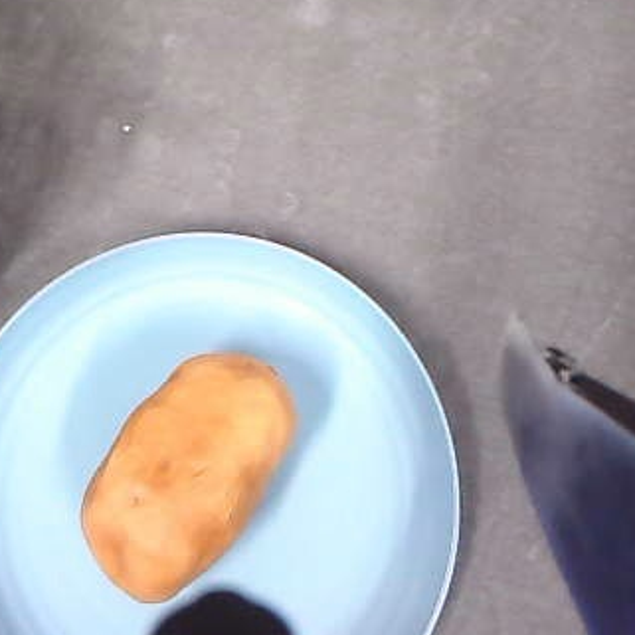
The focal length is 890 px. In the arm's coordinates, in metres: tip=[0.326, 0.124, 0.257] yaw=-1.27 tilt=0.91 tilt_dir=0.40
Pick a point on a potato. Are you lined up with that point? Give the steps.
Potato: at (177, 489)
Spot straight below the gripper: (273, 575)
Error right in the picture ≈ -0.030 m
Error up in the picture ≈ 0.020 m
Picture right, in the arm's axes = (cos(yaw), sin(yaw)) = (cos(-1.27), sin(-1.27)) = (0.296, -0.955)
Picture up, in the arm's axes = (-sin(yaw), cos(yaw)) = (0.955, 0.296)
Move = error right · picture right + error up · picture up = -0.030 · (0.296, -0.955) + 0.020 · (0.955, 0.296) = (0.010, 0.035) m
Target = tip + move = (0.326, 0.124) + (0.010, 0.035) = (0.336, 0.159) m
Length of the move = √(0.010² + 0.035²) = 0.036 m
Lined up (within 0.02 m)? 0.036 ≥ 0.02, so no
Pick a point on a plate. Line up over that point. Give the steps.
Plate: at (343, 552)
Spot straight below the gripper: (273, 575)
Error right in the picture ≈ 0.026 m
Error up in the picture ≈ 0.008 m
Picture right, in the arm's axes = (cos(yaw), sin(yaw)) = (cos(-1.27), sin(-1.27)) = (0.296, -0.955)
Picture up, in the arm's axes = (-sin(yaw), cos(yaw)) = (0.955, 0.296)
Move = error right · picture right + error up · picture up = 0.026 · (0.296, -0.955) + 0.008 · (0.955, 0.296) = (0.015, -0.022) m
Target = tip + move = (0.326, 0.124) + (0.015, -0.022) = (0.341, 0.102) m
Length of the move = √(0.015² + (-0.022)²) = 0.027 m
Lined up already (within 0.02 m)? 0.027 ≥ 0.02, so no
